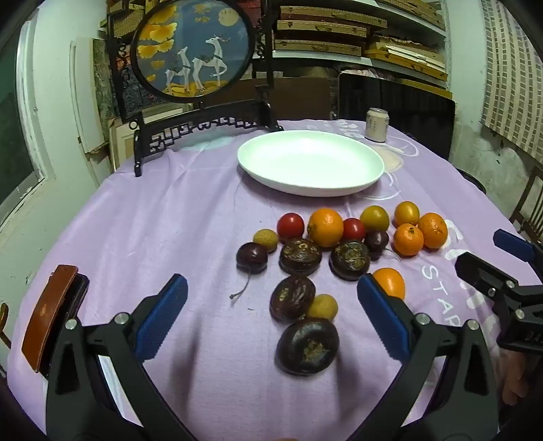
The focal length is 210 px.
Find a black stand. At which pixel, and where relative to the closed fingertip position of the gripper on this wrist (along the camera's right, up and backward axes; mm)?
(193, 47), offset (-182, 426, -212)

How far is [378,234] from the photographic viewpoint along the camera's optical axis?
19.8 centimetres

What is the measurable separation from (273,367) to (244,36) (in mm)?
623

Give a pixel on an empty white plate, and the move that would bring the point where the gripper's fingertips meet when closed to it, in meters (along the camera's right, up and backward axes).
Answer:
(311,163), offset (0.073, 0.131, -0.242)

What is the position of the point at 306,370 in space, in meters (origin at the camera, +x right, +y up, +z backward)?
(0.023, -0.103, -0.108)

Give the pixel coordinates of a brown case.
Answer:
[47,319]

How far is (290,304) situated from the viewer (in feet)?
0.466

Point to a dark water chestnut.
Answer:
(307,345)

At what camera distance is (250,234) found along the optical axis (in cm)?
23.7

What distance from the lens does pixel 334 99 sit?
1.066 meters

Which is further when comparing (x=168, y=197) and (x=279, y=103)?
(x=279, y=103)

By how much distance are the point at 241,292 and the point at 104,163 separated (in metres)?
1.538

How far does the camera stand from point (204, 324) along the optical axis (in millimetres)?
152

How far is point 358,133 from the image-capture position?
55.6cm

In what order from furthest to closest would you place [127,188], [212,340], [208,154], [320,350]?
[208,154]
[127,188]
[212,340]
[320,350]

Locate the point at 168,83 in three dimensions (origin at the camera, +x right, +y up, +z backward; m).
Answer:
(-0.241, 0.307, -0.371)

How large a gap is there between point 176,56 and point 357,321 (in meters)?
0.572

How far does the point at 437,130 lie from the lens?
1.075m

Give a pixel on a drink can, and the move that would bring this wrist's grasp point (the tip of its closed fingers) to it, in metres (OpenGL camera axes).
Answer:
[376, 125], offset (0.282, 0.277, -0.344)

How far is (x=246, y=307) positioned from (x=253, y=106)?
517 millimetres

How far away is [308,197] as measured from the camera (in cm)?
29.2

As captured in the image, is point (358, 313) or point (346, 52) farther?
point (346, 52)
